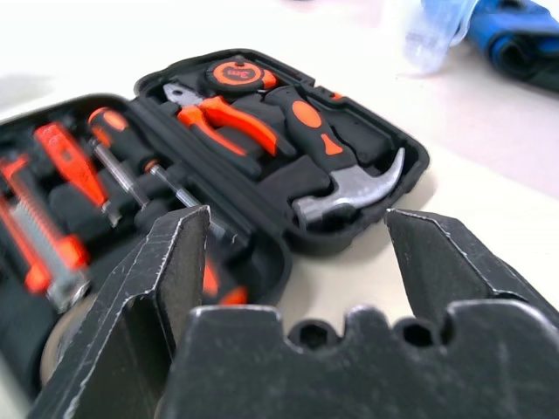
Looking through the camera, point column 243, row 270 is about 206 mm away.
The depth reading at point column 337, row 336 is 60 mm.
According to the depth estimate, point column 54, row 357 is 157 mm from the camera.
